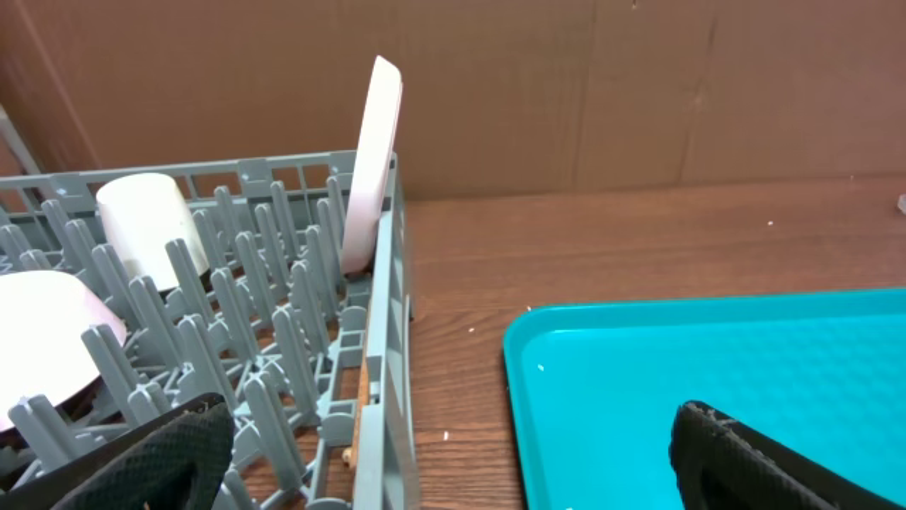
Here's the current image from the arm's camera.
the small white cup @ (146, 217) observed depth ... 14.4 in
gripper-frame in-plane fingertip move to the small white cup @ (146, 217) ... 9.7 in left, then 2.4 in down
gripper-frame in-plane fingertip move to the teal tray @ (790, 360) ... 9.6 in right, then 5.5 in down
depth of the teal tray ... 13.0 in
